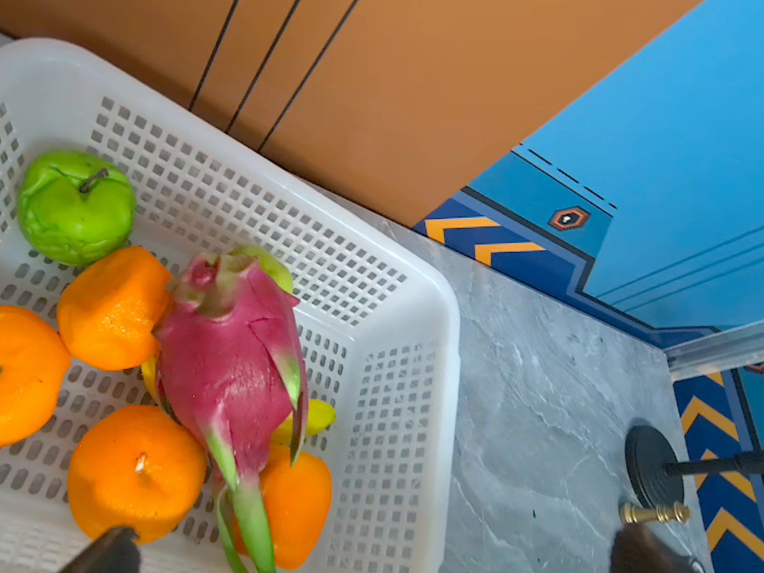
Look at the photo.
Query: A bar sliding in from the right side of the image would reach which one last, the pink dragon fruit seen at (234,361) or the green apple?
Result: the green apple
Query: Which side should I shove the green apple from, right or left, so it slides out of the frame across the more distant side edge?
Result: left
Query: Which border of the frame, right or left, lies furthest from the pink dragon fruit seen at (234,361)?
Result: right
Query: Scanning this photo from top to bottom, which do you reach first, the green apple or the pink dragon fruit seen at (234,361)?
Result: the green apple
